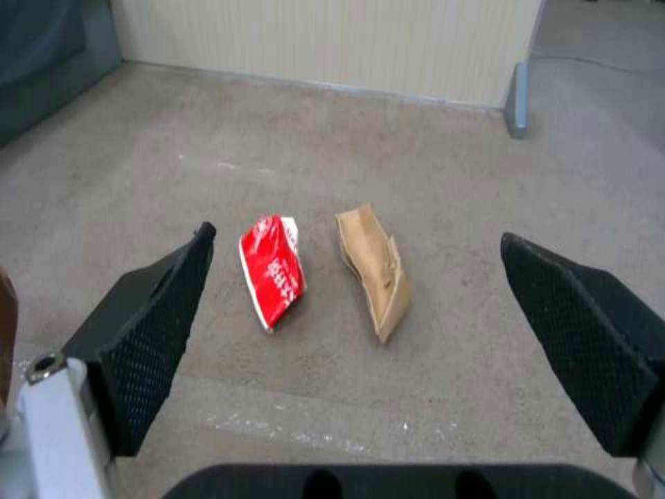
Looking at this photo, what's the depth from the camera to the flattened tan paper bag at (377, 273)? Roughly 0.522 m.
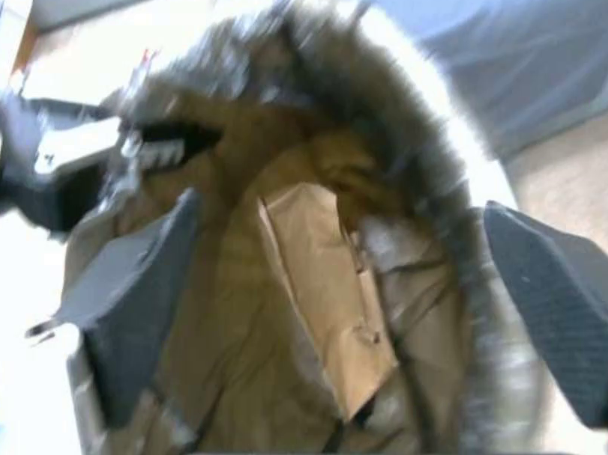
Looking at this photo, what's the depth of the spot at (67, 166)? Roughly 0.196 m.
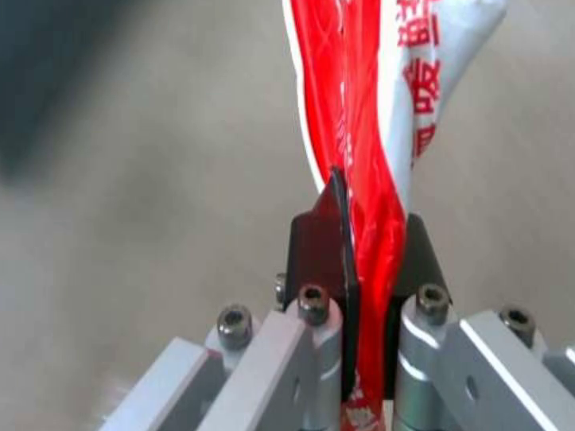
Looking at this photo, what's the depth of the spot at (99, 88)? Roughly 0.621 m.
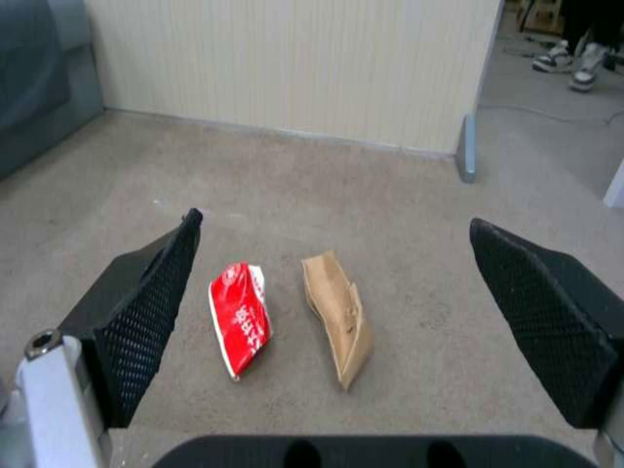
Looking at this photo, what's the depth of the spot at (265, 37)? Roughly 0.968 m.
